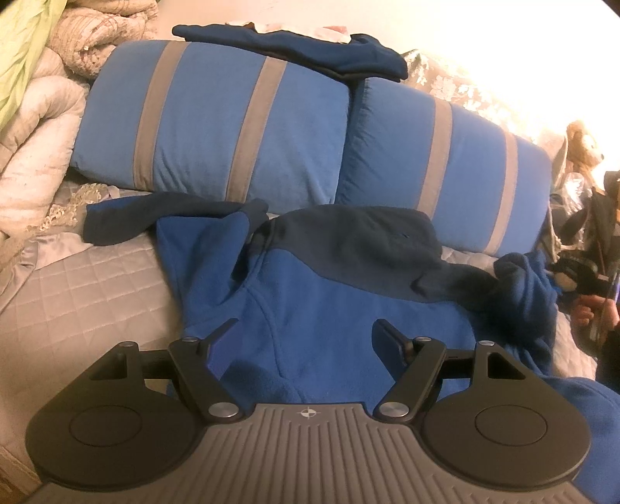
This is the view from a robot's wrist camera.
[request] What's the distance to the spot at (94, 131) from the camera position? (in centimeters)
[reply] Somewhere near 38.8 centimeters.
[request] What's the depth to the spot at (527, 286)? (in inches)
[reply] About 12.9 inches from the camera.
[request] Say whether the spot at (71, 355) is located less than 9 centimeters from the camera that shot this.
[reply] no
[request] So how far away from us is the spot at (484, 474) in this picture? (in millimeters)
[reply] It's roughly 36 millimeters from the lens.
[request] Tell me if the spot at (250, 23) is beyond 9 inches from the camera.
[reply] yes
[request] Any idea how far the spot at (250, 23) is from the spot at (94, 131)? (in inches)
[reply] roughly 15.3 inches
